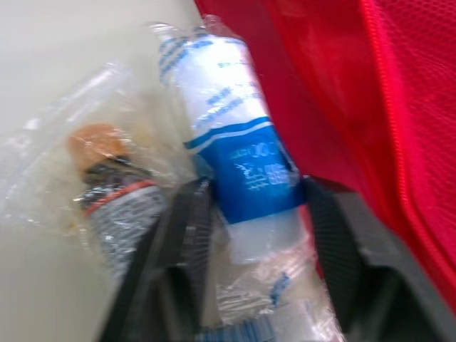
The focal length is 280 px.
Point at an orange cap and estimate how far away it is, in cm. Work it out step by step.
Location: (95, 142)
Endpoints: (70, 154), (119, 135)
Apparent size = sqrt((119 - 70)**2 + (154 - 135)**2) = 53 px
Real size ~ 2.0 cm
Distance from the camera = focal length * real size / apparent size = 280 * 2.0 / 53 = 10.6 cm
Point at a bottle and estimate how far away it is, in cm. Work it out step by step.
Location: (122, 201)
Endpoints: (84, 211), (152, 180)
Apparent size = sqrt((152 - 84)**2 + (211 - 180)**2) = 75 px
Real size ~ 2.7 cm
Distance from the camera = focal length * real size / apparent size = 280 * 2.7 / 75 = 10.1 cm
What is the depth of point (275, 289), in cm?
9.2
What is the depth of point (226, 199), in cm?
9.3
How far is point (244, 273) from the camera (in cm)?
9.2
